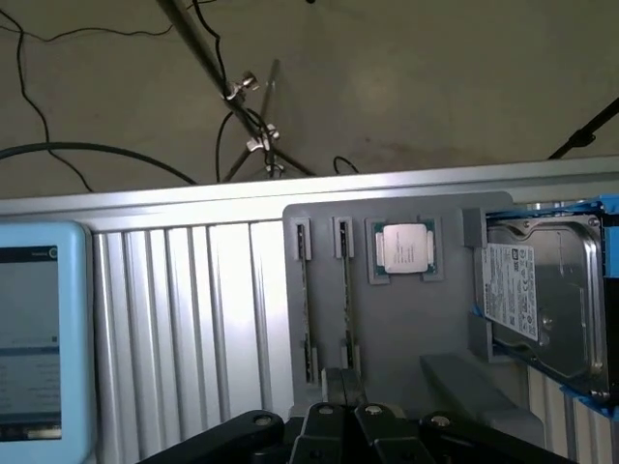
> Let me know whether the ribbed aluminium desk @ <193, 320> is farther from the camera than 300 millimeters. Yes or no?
Yes.
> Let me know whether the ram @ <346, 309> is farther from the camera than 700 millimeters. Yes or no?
No.
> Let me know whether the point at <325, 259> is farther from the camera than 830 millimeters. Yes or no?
No.
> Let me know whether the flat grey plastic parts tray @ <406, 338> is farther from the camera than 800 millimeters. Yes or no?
No.
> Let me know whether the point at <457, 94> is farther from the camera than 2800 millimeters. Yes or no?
No.
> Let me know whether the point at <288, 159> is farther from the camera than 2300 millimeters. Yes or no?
No.
